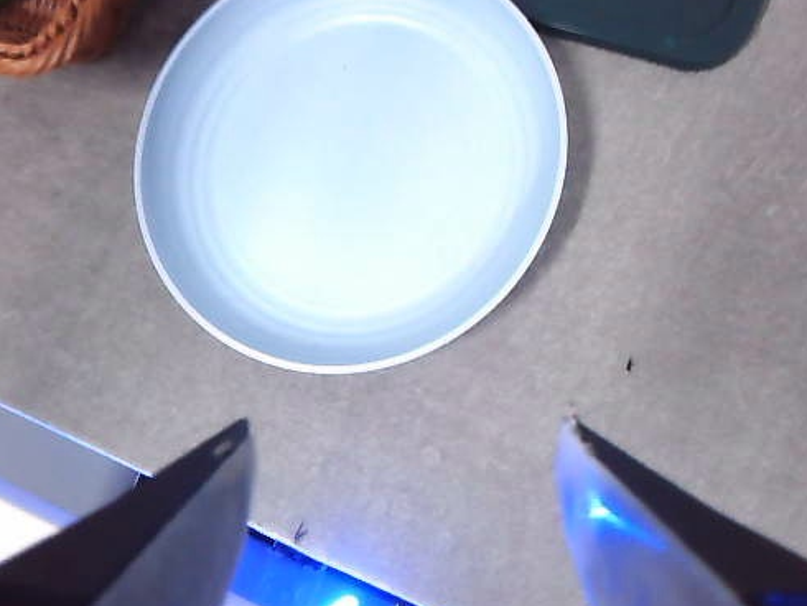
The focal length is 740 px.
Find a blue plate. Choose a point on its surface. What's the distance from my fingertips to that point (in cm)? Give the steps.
Where the fingertips would meet: pixel (412, 474), depth ≈ 12.3 cm
Blue plate: pixel (353, 150), depth ≈ 35.6 cm
Forward = object depth - fingertip depth = 35.6 - 12.3 = 23.3 cm
Right of the fingertips ≈ -2.7 cm
Down from the fingertips ≈ -9.9 cm
Straight-line distance = √(forward² + right² + down²) = √(23.3² + (-2.7)² + (-9.9)²) = 25.5 cm
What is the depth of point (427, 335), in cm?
32.1
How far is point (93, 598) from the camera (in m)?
0.075
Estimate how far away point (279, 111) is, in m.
0.368
